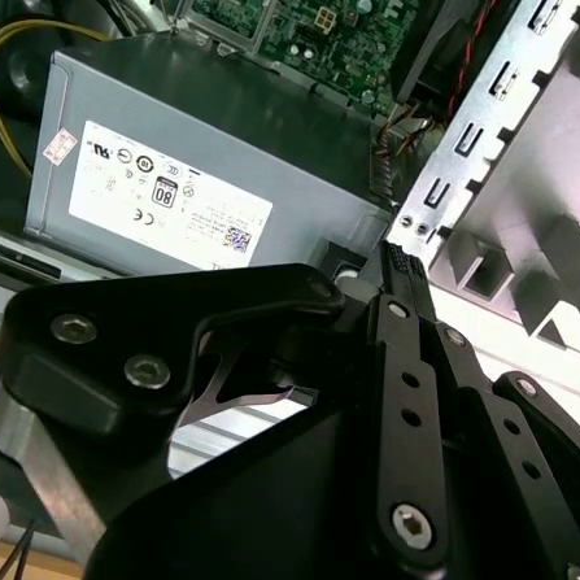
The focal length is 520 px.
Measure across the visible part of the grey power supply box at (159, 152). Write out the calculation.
True size ≈ 16.2 cm
Edges: (36, 160), (371, 140)
Apparent size = √((371 − 36)² + (160 − 140)²) = 336 px
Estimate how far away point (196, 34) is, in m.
0.294
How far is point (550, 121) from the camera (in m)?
0.334
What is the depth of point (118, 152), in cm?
20.1
